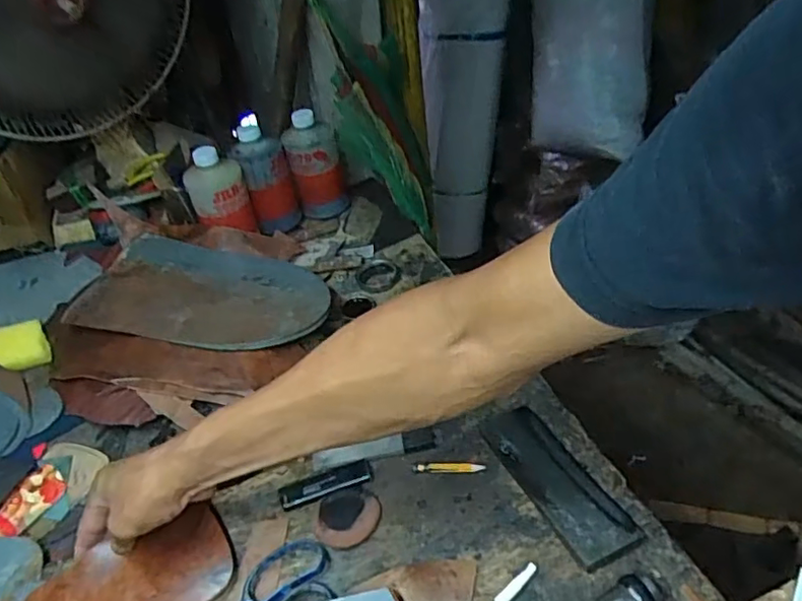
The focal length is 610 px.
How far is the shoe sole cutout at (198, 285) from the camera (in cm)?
72.8
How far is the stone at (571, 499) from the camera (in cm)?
50.3
